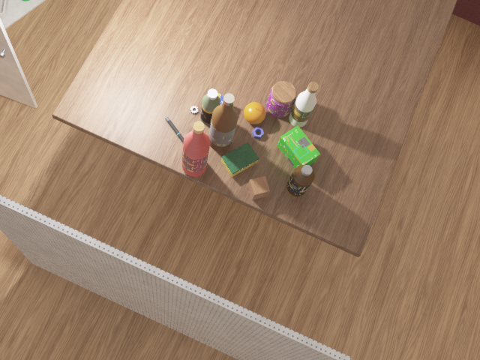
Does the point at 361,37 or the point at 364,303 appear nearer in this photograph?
the point at 361,37

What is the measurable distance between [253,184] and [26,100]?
1258 millimetres

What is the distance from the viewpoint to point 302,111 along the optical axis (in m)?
1.981

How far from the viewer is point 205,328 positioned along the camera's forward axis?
209.7 cm

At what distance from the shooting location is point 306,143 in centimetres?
199.4

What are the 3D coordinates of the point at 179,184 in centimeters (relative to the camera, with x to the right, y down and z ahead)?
(-25.5, 1.7, 272.4)

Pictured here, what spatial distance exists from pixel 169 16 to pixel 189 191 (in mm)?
811

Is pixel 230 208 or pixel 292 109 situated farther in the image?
pixel 230 208

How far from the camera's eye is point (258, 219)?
2.712 metres

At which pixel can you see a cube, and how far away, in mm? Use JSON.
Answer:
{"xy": [259, 187], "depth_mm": 1955}

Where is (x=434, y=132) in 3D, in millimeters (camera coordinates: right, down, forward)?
(888, -217, 2939)

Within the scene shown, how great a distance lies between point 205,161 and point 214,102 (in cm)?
18.1

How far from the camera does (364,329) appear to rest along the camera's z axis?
261.0 cm

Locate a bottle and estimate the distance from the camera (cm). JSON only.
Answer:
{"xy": [209, 106], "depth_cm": 193.7}

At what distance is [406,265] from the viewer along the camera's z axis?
271.8 centimetres

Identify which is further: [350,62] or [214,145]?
[350,62]

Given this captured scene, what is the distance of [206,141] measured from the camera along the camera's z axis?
5.943 ft

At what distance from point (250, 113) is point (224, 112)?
0.223m

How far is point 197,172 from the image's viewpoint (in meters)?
1.968
